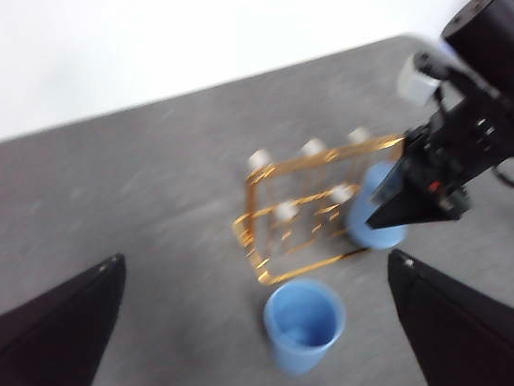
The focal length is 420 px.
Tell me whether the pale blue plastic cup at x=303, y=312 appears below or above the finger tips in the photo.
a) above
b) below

b

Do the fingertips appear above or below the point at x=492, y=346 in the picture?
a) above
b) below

a

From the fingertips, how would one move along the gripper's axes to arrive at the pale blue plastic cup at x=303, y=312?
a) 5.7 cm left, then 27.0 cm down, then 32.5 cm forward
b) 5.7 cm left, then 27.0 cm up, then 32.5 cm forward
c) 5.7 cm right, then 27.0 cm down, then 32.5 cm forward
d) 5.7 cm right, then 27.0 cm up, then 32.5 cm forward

c

